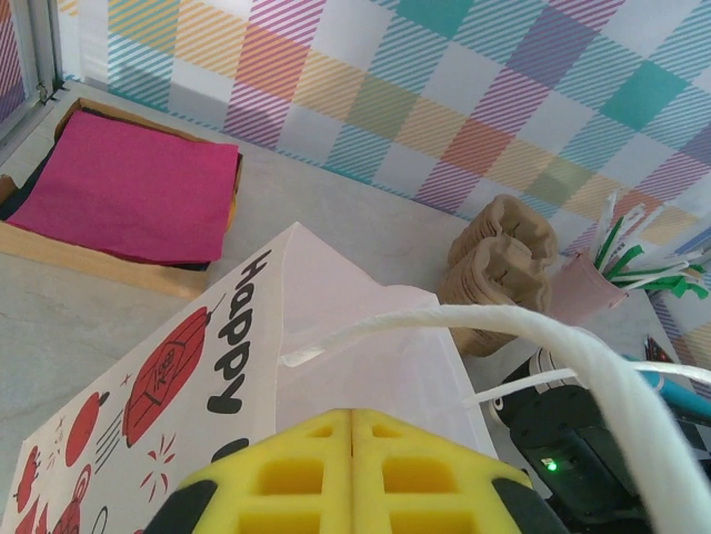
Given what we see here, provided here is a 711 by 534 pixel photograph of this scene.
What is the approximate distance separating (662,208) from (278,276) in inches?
33.27

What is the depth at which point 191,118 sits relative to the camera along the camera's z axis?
0.688 metres

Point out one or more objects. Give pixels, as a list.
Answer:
- paper bag [211, 368]

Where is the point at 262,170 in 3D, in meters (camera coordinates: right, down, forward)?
(-0.132, -0.149, 0.666)

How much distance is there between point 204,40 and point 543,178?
58.7cm

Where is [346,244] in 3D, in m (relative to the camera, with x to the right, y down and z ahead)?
(-0.005, -0.036, 0.641)

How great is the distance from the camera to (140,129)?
54.2 cm

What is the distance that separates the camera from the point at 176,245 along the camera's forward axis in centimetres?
46.0

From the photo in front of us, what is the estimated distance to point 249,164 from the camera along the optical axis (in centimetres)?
66.3

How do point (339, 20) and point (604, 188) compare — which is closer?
point (339, 20)

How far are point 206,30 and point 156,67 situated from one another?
9.9 cm

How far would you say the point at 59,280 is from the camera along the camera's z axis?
0.441 meters

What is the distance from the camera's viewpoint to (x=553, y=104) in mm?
658

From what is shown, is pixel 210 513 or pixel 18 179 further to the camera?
pixel 18 179

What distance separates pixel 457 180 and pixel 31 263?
62.9 centimetres

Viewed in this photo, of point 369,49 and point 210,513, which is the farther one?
point 369,49

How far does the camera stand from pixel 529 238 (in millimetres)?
616

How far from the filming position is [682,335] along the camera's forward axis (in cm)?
89.2
